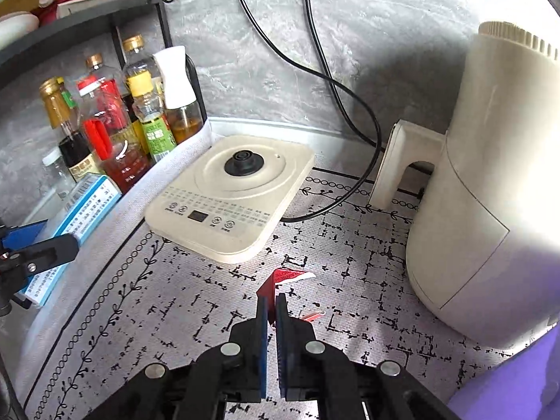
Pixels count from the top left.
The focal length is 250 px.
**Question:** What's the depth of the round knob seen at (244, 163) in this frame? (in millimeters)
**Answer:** Around 321 mm.

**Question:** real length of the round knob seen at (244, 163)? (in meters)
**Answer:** Around 0.057 m.

